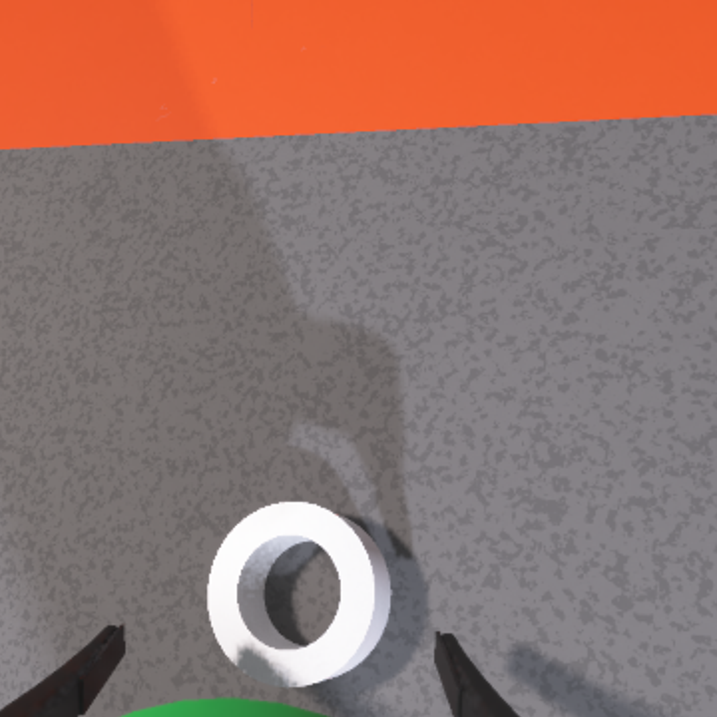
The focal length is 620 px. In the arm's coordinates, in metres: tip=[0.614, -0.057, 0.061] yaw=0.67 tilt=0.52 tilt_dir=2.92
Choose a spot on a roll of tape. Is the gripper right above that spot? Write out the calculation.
Roll of tape: pixel (247, 596)
Going straight down, the gripper lands at: (330, 636)
Offset right in the picture ≈ -0.022 m
Offset up in the picture ≈ 0.011 m
Picture right, in the arm's axes = (cos(yaw), sin(yaw)) = (cos(0.67), sin(0.67)) = (0.784, 0.621)
Picture up, in the arm's axes = (-sin(yaw), cos(yaw)) = (-0.621, 0.784)
Move = offset right × picture right + offset up × picture up = -0.022 × (0.784, 0.621) + 0.011 × (-0.621, 0.784) = (-0.024, -0.005) m
Target = tip + move = (0.614, -0.057) + (-0.024, -0.005) = (0.590, -0.062) m
Length of the move = √((-0.024)² + (-0.005)²) = 0.025 m
Lined up (within 0.02 m)? 0.025 ≥ 0.02, so no
